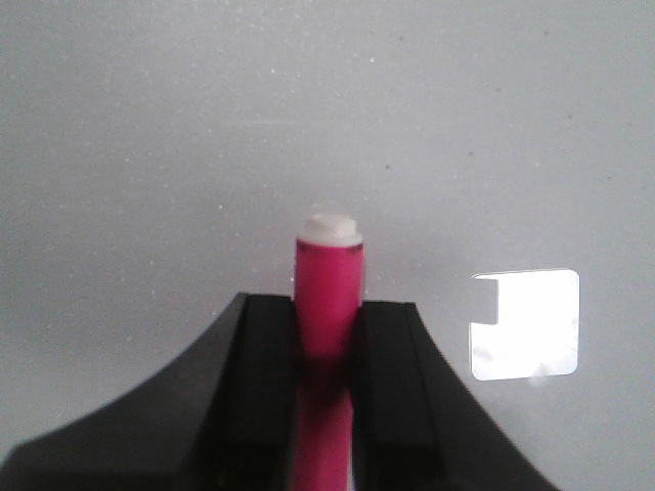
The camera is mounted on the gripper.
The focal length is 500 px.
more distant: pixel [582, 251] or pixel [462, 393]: Pixel [582, 251]
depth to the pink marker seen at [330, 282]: 0.105 metres
